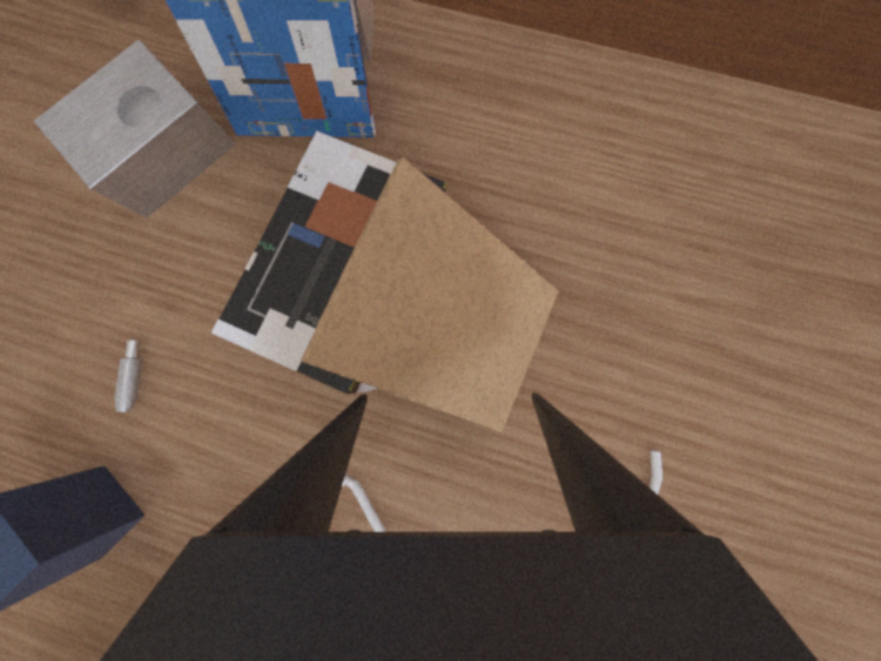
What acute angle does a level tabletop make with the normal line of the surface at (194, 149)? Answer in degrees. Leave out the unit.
0
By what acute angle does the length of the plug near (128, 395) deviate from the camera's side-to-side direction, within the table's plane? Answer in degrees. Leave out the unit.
89
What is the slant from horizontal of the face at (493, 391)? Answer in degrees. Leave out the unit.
39
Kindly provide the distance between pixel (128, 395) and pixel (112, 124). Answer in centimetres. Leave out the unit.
15
